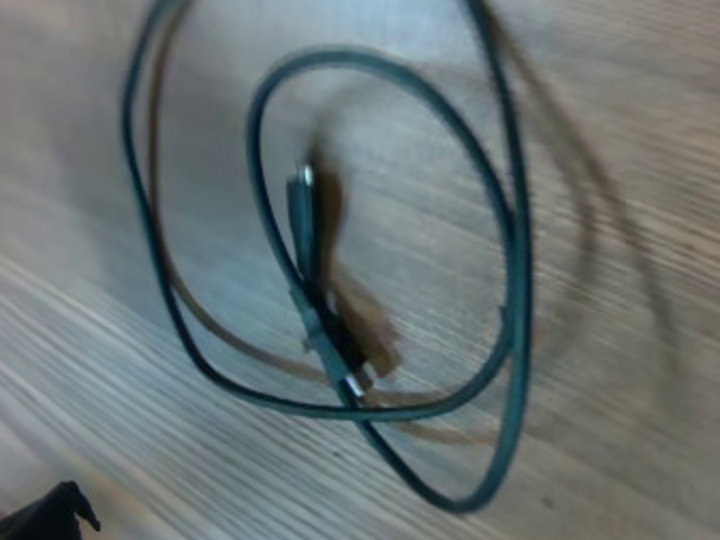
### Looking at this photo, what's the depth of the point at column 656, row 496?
From the viewpoint of this photo, the point at column 656, row 496 is 234 mm away.

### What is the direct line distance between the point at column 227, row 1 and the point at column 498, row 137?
The distance from the point at column 227, row 1 to the point at column 498, row 137 is 130 mm.

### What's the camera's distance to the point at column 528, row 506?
The point at column 528, row 506 appears at a camera distance of 264 mm.

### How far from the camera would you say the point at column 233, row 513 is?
The range from the camera to the point at column 233, row 513 is 360 mm.

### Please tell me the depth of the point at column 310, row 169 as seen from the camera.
The point at column 310, row 169 has a depth from the camera of 282 mm.

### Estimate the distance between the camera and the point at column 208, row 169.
Seen from the camera, the point at column 208, row 169 lies at a depth of 315 mm.

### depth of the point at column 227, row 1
The point at column 227, row 1 is at a depth of 288 mm.

